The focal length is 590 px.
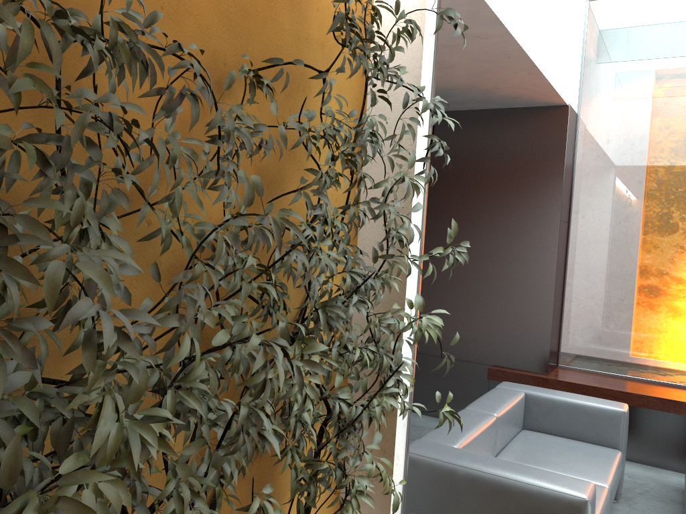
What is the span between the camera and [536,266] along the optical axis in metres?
5.34

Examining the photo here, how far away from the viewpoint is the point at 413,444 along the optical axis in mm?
3101

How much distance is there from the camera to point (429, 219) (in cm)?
586

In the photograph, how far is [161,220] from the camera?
4.66ft

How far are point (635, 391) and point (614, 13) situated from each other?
3.39 metres

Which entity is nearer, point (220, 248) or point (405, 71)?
point (220, 248)

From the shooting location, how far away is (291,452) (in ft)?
6.40

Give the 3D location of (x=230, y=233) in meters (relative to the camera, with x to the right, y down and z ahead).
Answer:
(-0.22, -0.05, 1.19)

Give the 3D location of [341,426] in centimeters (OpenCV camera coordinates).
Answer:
(0, 59, 208)

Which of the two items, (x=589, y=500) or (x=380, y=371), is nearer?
(x=380, y=371)

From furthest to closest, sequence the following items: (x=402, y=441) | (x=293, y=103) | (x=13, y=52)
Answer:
(x=402, y=441), (x=293, y=103), (x=13, y=52)

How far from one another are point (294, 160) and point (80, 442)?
1309mm

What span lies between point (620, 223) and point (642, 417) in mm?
1717

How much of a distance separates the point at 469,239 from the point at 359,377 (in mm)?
3468

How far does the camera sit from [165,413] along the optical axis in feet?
3.35

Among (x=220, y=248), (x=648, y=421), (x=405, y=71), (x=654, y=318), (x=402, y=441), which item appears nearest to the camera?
(x=220, y=248)

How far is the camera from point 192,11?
1.69m

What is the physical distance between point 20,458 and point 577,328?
5.50m

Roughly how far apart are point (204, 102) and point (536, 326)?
432 centimetres

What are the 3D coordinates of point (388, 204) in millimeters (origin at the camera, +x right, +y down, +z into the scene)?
(160, -186, 2097)

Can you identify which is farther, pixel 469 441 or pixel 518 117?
pixel 518 117

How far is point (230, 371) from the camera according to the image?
1823 millimetres

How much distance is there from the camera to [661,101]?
5266 mm
